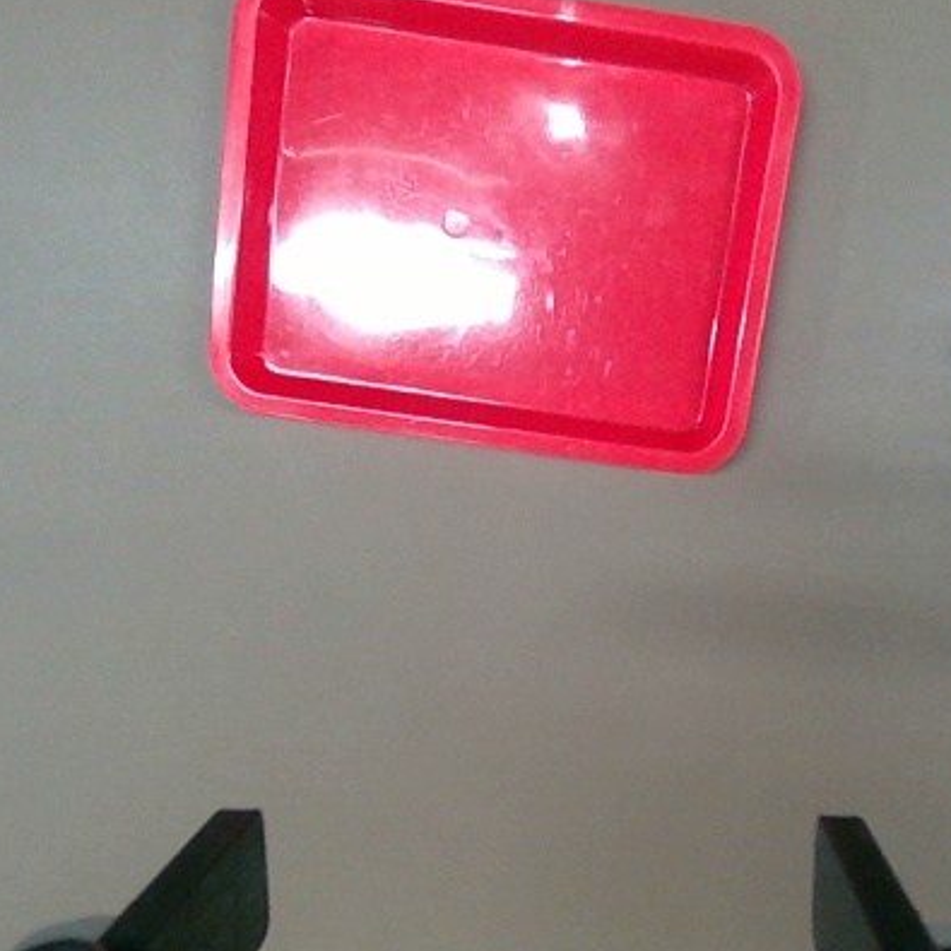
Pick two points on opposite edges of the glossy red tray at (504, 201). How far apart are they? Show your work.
True span ≈ 33.3 cm
Edge pixels: (222, 175), (772, 260)
Apparent span = √((772 − 222)² + (260 − 175)²) = 557 px
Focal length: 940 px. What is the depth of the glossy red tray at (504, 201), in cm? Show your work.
Depth = focal length × true span / apparent span = 940 × 33.3 / 557 = 56.2 cm
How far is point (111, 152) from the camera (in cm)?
57.5
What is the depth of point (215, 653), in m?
0.63
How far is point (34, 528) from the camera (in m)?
0.62
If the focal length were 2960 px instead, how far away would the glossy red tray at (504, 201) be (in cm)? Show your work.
Depth = focal length × true span / apparent span = 2960 × 33.3 / 557 = 177.0 cm
